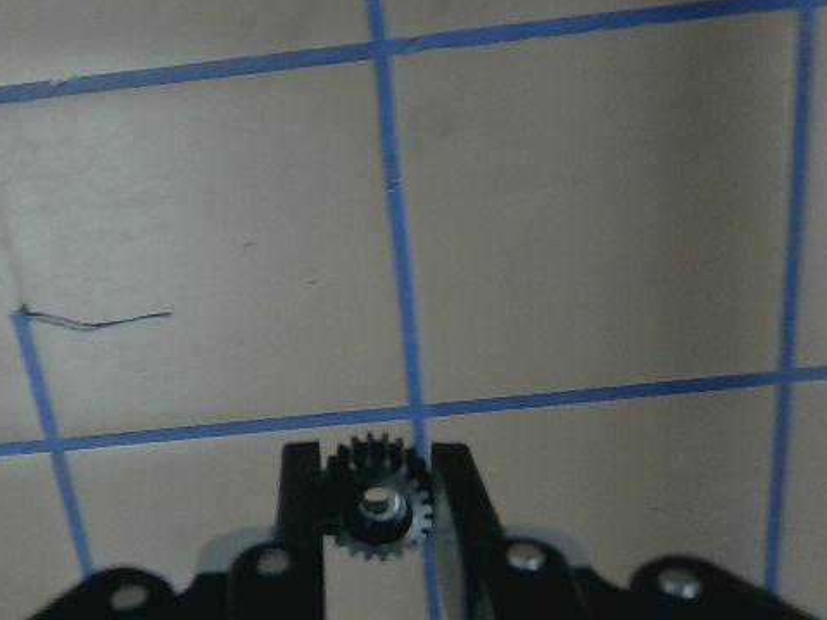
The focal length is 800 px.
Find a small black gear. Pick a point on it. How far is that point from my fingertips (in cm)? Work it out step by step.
Where the fingertips would meet: pixel (375, 494), depth ≈ 16.0 cm
Small black gear: pixel (378, 482), depth ≈ 15.0 cm
Ahead = object depth − fingertip depth = 15.0 − 16.0 = -1.0 cm
Right of the fingertips ≈ 0.0 cm
Down from the fingertips ≈ -0.6 cm
Straight-line distance = √(ahead² + right² + down²) = √((-1.0)² + 0.0² + (-0.6)²) = 1.2 cm
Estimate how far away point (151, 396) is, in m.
0.533
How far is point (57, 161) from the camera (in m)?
0.482
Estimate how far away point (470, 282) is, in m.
0.503
